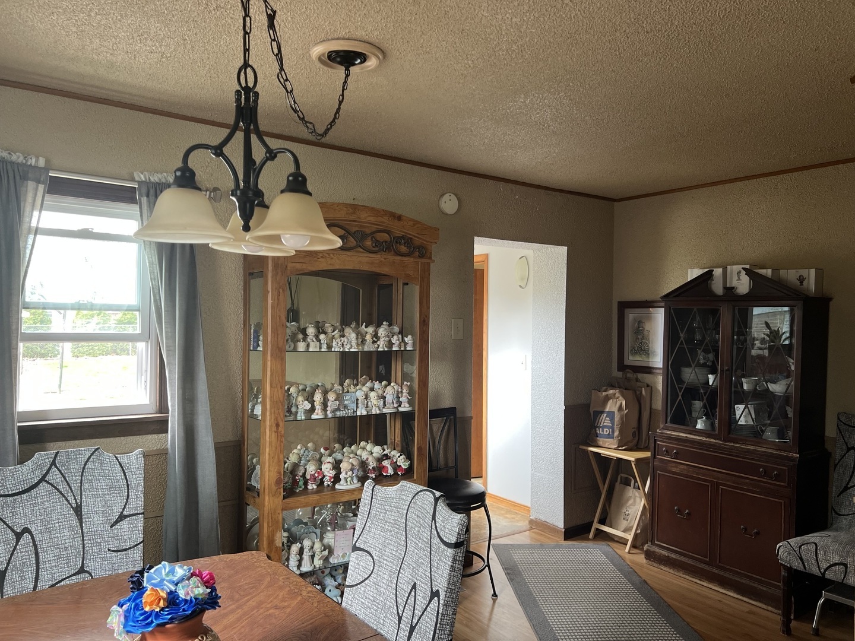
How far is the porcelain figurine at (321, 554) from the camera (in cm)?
306.3
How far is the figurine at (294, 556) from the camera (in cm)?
300.1
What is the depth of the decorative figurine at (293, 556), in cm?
300.1
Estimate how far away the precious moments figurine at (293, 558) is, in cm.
300.1
